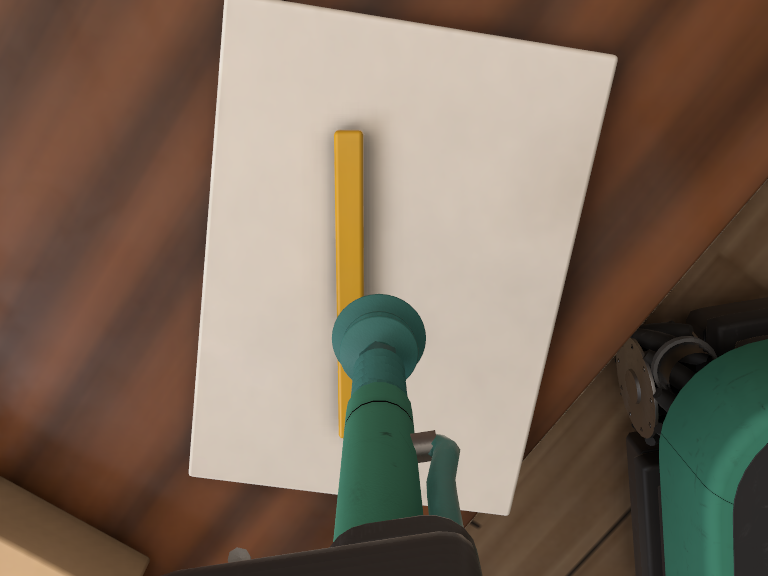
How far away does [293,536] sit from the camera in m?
0.34

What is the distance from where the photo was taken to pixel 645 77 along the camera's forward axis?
0.28 meters

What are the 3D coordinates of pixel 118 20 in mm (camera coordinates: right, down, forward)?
(-109, -110, 272)

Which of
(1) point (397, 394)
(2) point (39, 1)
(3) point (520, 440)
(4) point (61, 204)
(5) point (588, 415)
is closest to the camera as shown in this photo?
(1) point (397, 394)

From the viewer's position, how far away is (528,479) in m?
0.86

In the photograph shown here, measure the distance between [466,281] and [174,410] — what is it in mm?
156

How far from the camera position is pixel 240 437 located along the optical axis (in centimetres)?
31.4

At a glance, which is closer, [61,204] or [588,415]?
[61,204]

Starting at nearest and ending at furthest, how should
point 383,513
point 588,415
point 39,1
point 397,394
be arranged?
point 383,513, point 397,394, point 39,1, point 588,415

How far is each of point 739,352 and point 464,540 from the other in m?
0.67

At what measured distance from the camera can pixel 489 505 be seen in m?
0.33

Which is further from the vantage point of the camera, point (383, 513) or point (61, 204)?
point (61, 204)

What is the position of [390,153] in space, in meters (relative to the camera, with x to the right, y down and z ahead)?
(0.003, -0.056, 0.277)

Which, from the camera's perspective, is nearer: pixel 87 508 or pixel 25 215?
pixel 25 215

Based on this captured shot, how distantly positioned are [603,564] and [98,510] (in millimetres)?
767

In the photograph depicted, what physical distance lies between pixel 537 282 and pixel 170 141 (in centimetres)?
17.2

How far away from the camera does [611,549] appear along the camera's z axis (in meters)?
0.90

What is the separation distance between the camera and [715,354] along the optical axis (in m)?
0.69

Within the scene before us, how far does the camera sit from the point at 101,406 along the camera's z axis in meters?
0.32

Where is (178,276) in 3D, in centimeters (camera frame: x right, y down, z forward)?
(-9.5, -0.5, 30.4)

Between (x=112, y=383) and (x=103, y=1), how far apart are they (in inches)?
6.74

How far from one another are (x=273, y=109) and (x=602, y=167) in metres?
0.14

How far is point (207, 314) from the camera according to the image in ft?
0.97
